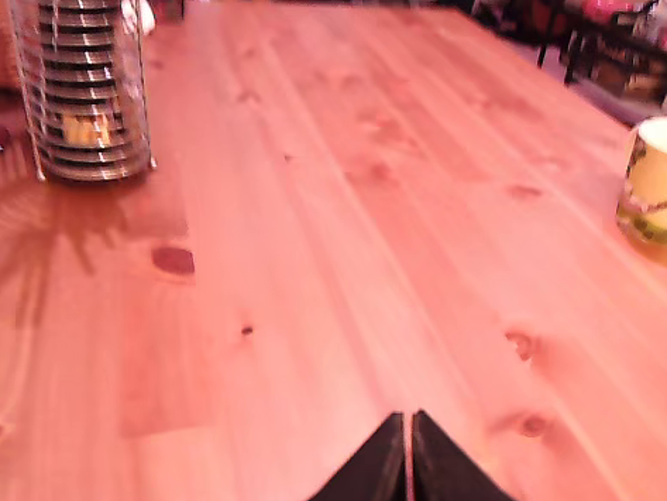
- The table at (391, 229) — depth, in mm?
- Approximately 505 millimeters.
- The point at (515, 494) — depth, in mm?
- Approximately 304 millimeters.
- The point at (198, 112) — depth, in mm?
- Approximately 669 millimeters.
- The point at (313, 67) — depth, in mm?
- Approximately 819 millimeters.
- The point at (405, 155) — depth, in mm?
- Approximately 623 millimeters.
